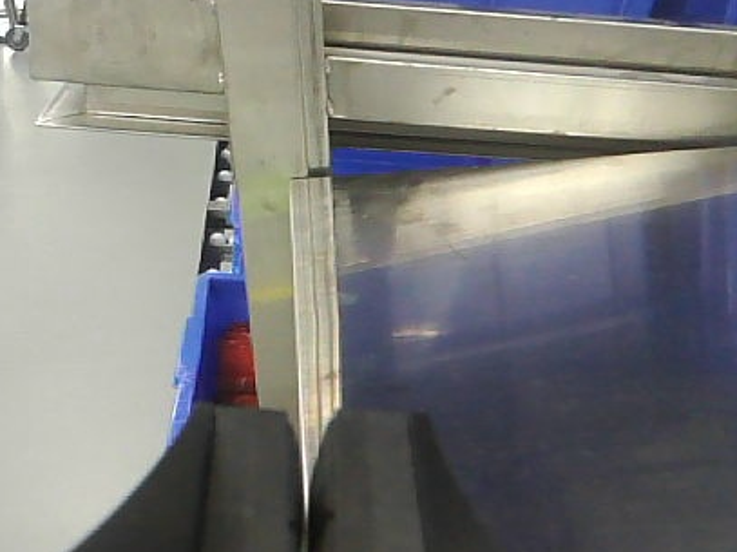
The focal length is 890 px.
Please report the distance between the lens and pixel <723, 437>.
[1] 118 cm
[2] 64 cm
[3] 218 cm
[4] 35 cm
[4]
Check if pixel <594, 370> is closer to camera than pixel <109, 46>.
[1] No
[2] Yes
[2]
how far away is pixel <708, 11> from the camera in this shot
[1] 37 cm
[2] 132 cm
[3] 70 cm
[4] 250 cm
[3]
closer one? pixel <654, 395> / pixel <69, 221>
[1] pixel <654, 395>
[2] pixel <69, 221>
[1]
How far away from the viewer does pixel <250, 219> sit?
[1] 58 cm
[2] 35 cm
[1]
